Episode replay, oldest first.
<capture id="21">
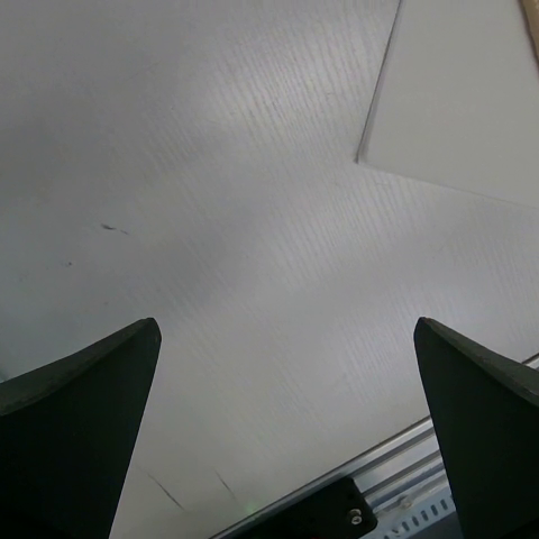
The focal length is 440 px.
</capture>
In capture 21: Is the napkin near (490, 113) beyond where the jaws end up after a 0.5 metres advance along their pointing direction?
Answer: No
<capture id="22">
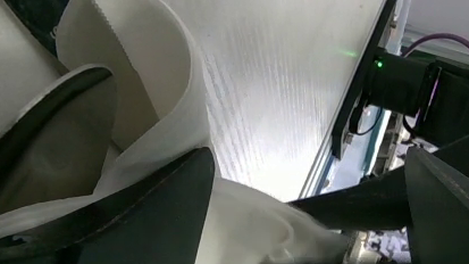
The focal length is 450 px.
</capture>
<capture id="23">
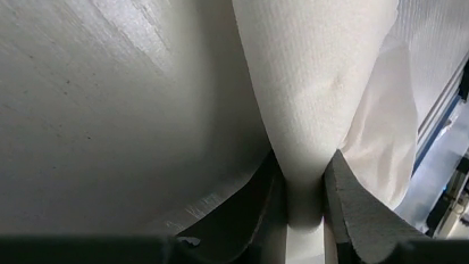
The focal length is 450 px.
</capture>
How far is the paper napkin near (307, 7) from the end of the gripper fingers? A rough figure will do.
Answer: 0.07 metres
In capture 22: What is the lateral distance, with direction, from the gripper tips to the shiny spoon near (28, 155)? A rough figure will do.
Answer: Left: 0.05 metres
